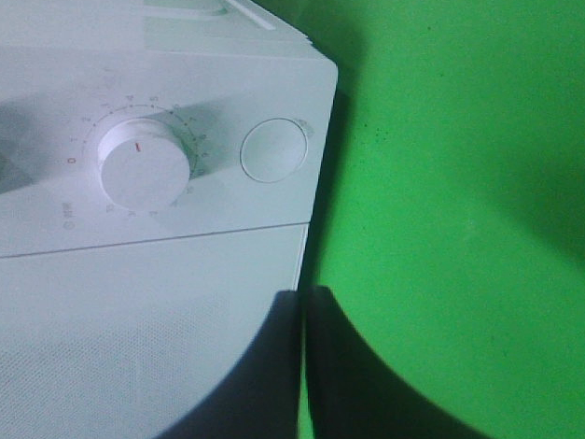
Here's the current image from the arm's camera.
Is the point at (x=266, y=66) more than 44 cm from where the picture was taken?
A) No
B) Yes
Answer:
A)
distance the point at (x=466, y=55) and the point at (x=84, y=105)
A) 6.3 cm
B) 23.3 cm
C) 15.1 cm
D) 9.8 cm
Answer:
C)
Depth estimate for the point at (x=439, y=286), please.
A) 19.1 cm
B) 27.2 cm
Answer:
A)
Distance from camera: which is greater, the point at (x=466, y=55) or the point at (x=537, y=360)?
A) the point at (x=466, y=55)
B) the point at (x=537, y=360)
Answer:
A)
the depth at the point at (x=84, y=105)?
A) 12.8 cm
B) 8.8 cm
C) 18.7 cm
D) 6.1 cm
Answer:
C)
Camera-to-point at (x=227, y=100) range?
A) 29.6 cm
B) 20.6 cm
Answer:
B)
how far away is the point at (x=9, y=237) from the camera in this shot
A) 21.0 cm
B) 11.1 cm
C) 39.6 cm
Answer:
A)
